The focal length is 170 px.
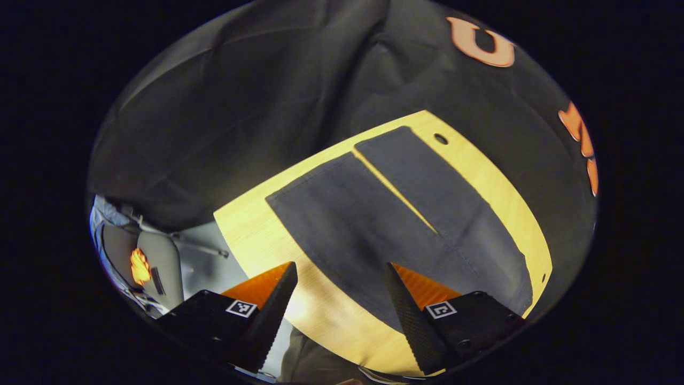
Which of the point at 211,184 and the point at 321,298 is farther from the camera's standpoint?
the point at 211,184

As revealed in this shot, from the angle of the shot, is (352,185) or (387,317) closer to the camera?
(387,317)

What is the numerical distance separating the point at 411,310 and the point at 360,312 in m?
0.141

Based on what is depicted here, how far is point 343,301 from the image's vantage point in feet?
0.582

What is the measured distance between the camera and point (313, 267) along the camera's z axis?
0.199 m

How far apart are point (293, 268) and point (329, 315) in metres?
0.107

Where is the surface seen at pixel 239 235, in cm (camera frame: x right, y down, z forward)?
(-14.6, 6.3, 20.9)

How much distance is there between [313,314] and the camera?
166mm

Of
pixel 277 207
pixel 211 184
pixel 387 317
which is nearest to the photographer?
pixel 387 317

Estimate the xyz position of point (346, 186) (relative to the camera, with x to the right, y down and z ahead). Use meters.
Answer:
(0.008, -0.018, 0.261)

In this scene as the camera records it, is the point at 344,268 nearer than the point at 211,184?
Yes

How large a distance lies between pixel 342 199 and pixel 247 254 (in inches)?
6.46

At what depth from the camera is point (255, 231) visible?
8.48 inches

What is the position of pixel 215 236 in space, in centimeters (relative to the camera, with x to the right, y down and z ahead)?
(-81.9, 29.4, 86.4)

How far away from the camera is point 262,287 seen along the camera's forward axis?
0.092 meters

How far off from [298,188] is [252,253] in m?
0.128

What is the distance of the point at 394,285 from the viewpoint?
0.110 m

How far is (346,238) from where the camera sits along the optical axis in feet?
0.720

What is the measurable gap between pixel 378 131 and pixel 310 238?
290 mm

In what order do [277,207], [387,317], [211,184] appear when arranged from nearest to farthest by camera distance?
1. [387,317]
2. [277,207]
3. [211,184]

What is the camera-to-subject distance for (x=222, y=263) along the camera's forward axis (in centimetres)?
78.9

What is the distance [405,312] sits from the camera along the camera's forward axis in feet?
0.250

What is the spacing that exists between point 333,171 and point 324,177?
0.75 inches
